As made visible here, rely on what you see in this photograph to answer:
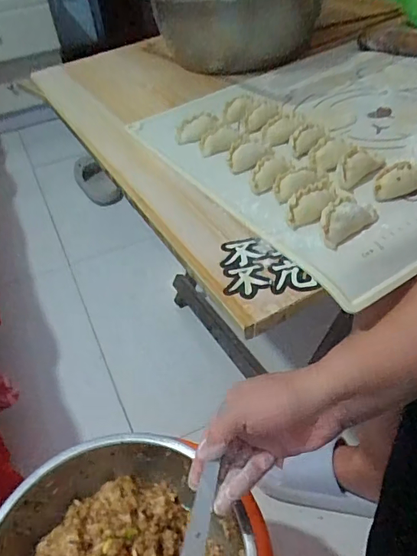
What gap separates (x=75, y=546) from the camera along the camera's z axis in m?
0.408

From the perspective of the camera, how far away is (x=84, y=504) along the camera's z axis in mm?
448

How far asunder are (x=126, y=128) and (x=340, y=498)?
0.629m

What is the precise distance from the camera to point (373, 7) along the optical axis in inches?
31.72

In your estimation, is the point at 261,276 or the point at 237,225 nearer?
the point at 261,276

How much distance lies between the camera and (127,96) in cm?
74.4

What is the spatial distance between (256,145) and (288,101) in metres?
0.135

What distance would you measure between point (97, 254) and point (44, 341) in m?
0.288

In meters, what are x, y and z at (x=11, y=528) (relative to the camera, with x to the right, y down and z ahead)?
(-0.180, 0.229, 0.418)

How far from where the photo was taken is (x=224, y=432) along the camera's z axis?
34.9cm

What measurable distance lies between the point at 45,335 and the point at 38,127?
1.076 m

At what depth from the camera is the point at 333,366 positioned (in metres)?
0.344

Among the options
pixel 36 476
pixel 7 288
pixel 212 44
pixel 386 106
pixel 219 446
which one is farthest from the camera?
pixel 7 288

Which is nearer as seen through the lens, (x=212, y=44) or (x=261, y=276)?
(x=261, y=276)

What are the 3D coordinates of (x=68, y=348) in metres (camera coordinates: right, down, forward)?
(-0.398, 0.202, 1.316)

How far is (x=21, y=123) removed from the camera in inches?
77.47

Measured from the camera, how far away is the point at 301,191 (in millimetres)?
415

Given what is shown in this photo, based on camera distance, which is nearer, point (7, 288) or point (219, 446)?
point (219, 446)

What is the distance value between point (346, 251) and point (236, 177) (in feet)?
0.498

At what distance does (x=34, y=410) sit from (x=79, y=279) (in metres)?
0.389

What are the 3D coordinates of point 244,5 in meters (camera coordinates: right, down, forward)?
(0.042, -0.314, 0.545)

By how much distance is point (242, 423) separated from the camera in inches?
13.59

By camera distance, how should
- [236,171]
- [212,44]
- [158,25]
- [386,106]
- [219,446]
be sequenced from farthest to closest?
[158,25] > [212,44] > [386,106] > [236,171] > [219,446]
